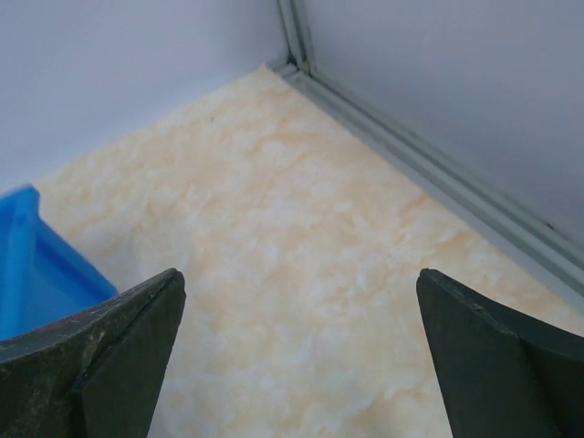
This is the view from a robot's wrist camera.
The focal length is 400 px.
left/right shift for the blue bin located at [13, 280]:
167 mm left
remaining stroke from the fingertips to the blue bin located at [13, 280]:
38 mm
